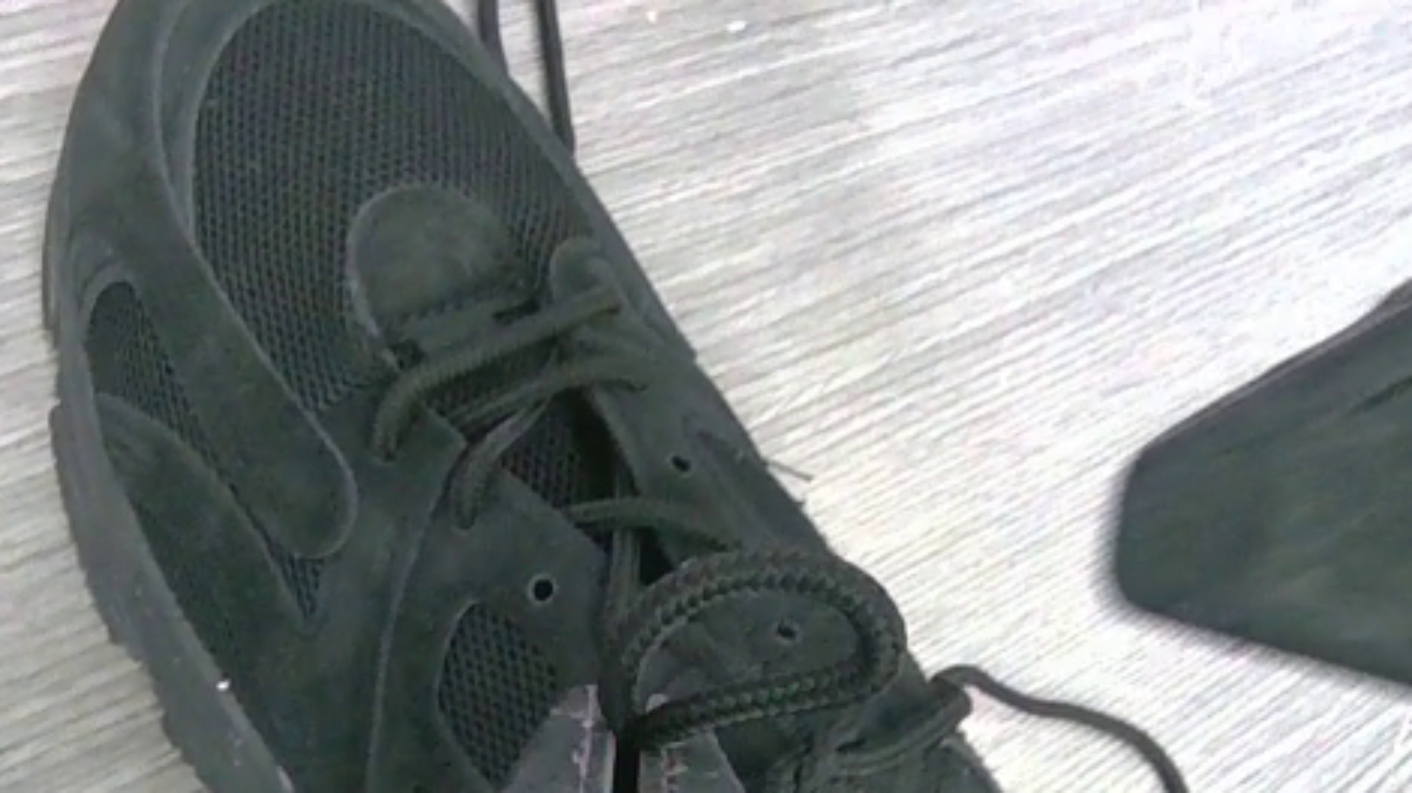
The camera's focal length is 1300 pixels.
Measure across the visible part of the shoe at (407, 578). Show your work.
Actual size ≈ 10.9 cm
Opposite edges: (177, 748), (695, 367)
Apparent size = √((695 − 177)² + (748 − 367)²) = 643 px
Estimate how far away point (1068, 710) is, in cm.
30.9
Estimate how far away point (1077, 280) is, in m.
0.335
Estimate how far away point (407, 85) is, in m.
0.202
